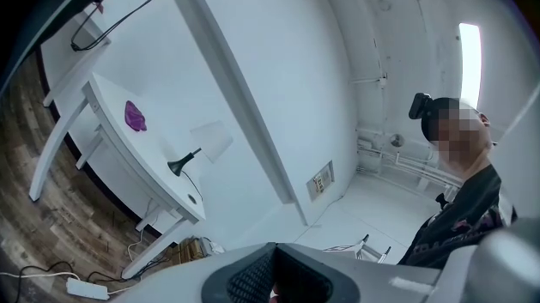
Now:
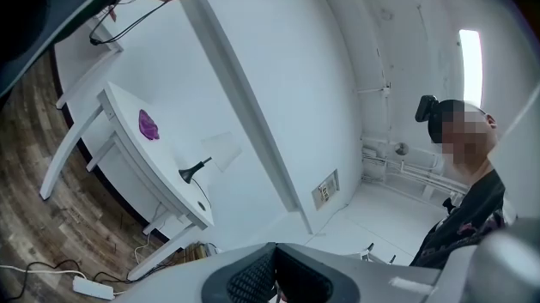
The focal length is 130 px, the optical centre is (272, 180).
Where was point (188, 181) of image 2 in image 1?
[177, 174]
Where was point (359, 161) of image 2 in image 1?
[354, 153]
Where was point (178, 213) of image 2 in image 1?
[168, 207]
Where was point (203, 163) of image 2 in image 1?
[192, 154]
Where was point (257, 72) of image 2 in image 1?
[250, 60]
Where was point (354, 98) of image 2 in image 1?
[350, 88]
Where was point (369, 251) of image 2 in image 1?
[364, 242]
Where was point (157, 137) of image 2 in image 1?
[144, 129]
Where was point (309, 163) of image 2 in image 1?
[304, 154]
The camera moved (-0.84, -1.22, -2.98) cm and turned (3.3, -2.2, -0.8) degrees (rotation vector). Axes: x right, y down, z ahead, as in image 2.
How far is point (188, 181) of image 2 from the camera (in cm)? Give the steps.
Same point in image 1: (177, 174)
Lens distortion: too large to triangulate
Depth by eye ≈ 65.6 cm
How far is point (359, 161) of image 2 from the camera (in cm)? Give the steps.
Same point in image 1: (354, 153)
Lens distortion: too large to triangulate
Depth by eye ≈ 209.9 cm
